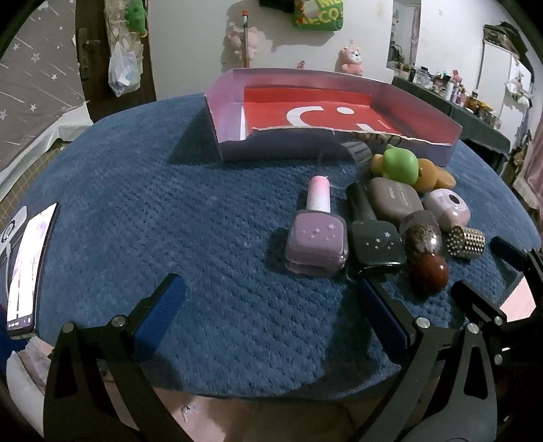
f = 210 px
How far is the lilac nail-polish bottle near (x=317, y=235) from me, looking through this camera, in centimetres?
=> About 11.7 cm.
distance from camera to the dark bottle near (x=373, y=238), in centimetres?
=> About 11.4 cm.
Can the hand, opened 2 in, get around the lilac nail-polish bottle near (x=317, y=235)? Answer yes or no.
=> Yes
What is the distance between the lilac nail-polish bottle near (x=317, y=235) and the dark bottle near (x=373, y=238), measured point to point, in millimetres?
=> About 35 mm, straight-line.
